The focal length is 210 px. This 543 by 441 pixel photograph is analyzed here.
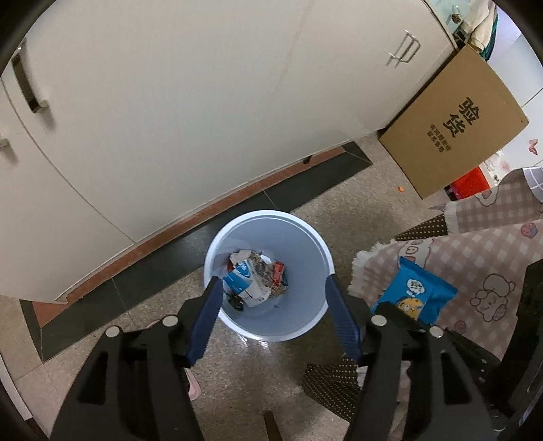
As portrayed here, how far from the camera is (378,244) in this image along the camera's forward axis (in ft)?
1.161

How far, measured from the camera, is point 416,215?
2.990 feet

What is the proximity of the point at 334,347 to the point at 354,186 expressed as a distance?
2.107ft

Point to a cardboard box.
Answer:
[455, 122]

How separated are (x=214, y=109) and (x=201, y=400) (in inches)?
28.67

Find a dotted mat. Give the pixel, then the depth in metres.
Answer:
[326, 383], 0.402 metres

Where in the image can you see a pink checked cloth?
[475,258]

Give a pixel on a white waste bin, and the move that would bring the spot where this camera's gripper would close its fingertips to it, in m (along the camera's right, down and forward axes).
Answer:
(292, 237), offset (0.044, -0.012, 0.327)

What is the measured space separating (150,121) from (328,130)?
1.797 ft

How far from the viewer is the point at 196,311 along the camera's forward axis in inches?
3.18

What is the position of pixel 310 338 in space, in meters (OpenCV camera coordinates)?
(0.121, 0.351, 0.593)

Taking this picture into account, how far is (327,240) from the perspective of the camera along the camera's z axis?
28.19 inches

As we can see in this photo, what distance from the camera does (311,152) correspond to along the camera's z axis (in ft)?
2.370

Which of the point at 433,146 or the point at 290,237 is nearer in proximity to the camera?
the point at 290,237

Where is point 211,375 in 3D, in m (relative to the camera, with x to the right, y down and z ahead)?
(-0.177, 0.431, 0.480)

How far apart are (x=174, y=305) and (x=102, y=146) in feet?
1.548

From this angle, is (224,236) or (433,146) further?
(433,146)

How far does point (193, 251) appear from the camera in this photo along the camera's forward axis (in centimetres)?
59.4

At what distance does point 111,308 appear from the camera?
46.1 centimetres

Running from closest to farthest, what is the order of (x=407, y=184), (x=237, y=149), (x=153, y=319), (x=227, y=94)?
(x=227, y=94) < (x=237, y=149) < (x=153, y=319) < (x=407, y=184)

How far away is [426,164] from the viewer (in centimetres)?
83.9
